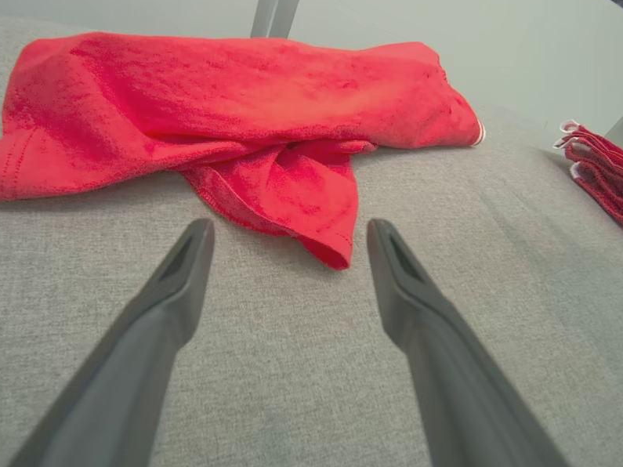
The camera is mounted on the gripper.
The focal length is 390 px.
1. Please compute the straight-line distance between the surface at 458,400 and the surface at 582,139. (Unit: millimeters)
approximately 485 mm
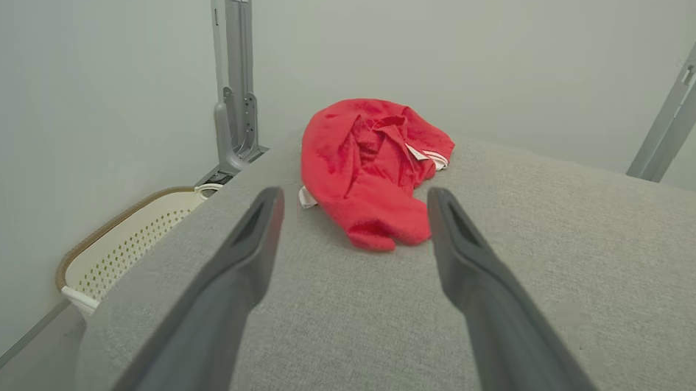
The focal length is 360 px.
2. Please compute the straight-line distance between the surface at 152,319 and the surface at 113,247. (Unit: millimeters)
approximately 435 mm
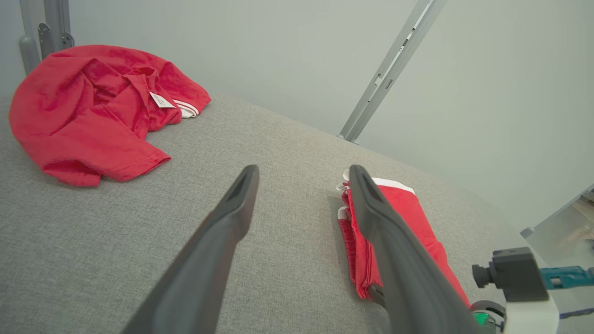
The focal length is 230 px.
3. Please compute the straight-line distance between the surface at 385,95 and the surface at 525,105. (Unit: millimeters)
approximately 494 mm
